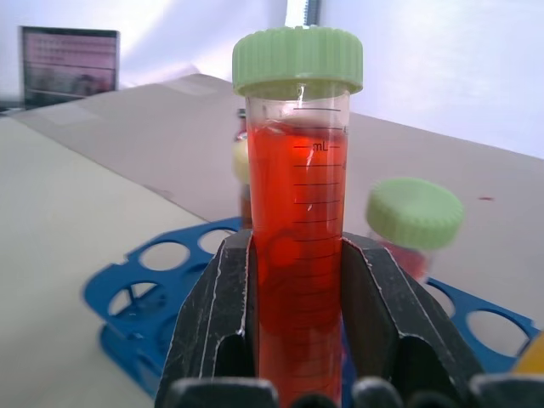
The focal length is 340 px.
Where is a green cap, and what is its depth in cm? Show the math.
Pixel: (414, 212)
Edges: (368, 198), (458, 228)
Size in pixels = √((458 − 368)² + (228 − 198)²) = 95 px
Actual size ≈ 3.5 cm
Distance = focal length × actual size ÷ size in pixels = 340 × 3.5 ÷ 95 = 12.5 cm
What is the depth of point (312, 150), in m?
0.078
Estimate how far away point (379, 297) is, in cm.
6.4
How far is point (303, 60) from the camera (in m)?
0.072
